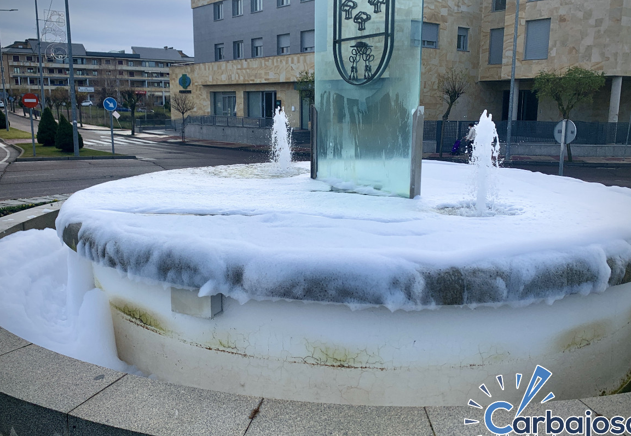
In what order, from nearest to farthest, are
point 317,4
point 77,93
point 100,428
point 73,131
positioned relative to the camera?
point 100,428 < point 317,4 < point 73,131 < point 77,93

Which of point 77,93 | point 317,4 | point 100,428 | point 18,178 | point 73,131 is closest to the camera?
point 100,428

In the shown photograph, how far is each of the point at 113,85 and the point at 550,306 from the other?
79.2m

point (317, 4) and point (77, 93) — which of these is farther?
point (77, 93)

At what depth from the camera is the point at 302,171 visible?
892 cm

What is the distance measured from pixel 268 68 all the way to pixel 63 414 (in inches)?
1339

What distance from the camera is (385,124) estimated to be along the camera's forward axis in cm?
631

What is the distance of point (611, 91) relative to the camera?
29.4 m

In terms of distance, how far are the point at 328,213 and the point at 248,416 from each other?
254cm

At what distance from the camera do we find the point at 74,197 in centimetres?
572

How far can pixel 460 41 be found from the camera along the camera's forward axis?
32379 mm

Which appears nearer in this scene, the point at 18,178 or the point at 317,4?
the point at 317,4

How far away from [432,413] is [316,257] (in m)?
1.15

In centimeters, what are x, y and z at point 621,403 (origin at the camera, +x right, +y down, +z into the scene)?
(150, 91, 268)

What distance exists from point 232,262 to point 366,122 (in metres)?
3.63

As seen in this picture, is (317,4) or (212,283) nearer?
(212,283)

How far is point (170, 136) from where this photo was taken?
41487 millimetres

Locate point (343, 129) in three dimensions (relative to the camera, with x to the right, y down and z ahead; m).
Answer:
(0.36, -1.11, 6.88)

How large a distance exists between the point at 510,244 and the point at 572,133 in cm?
1018

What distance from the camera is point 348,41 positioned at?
677cm

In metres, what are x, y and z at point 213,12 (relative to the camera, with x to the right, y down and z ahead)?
(-7.73, -15.52, 41.26)

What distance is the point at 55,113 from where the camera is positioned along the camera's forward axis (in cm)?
7027

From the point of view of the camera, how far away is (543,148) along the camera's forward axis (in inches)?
1098
